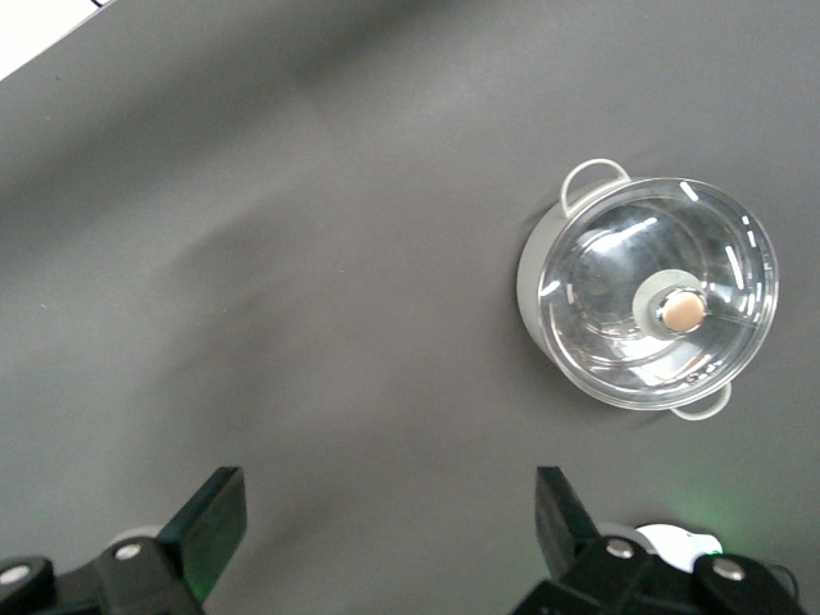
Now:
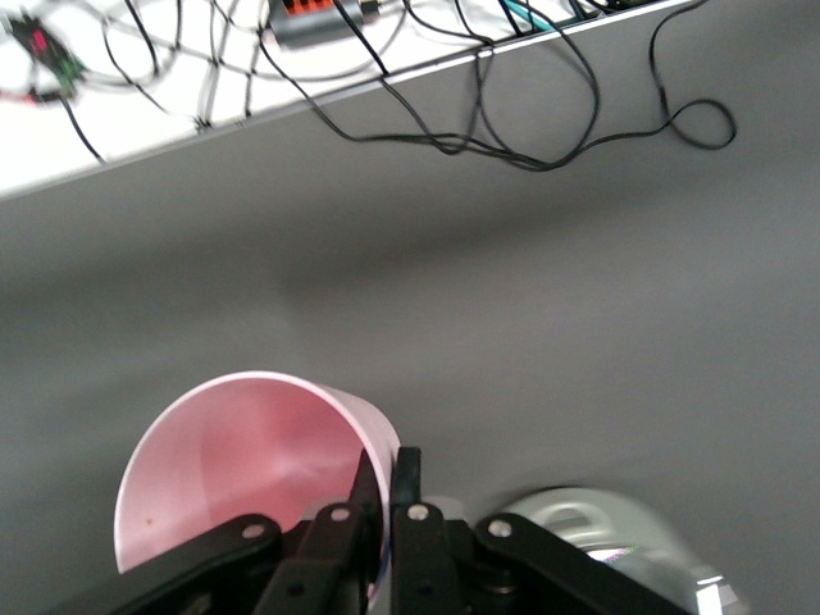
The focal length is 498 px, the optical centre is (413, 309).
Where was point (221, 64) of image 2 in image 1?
out of view
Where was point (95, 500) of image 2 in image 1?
[190, 313]
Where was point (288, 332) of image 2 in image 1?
[311, 117]
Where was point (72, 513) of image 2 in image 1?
[175, 329]
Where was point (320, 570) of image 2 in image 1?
on the gripper
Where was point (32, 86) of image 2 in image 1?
out of view
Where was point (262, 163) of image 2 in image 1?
out of view
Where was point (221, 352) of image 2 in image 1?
[257, 153]
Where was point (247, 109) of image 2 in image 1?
out of view
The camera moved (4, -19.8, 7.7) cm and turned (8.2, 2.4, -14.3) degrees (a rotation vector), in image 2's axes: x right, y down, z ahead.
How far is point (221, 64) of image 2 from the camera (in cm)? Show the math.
Same point in image 1: out of view, so can't triangulate
Depth ≈ 53.3 cm
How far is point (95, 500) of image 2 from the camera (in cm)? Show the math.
Same point in image 1: (190, 313)
Lens distortion: small
Corrected for the turn = (190, 313) rotated by (-8.2, -2.4, 14.3) degrees = (161, 325)
Disparity in y = 325 - 500 = -175 px
Pixels from centre = 325 - 309 = 16 px
Depth = (focal length × move down - pixels from centre × move ahead) / disparity = (498 × (-19.8) - 16 × 7.7) / (-175) = (-9860.4 - 123.2) / (-175) = -9983.6 / (-175) = 57.0 cm
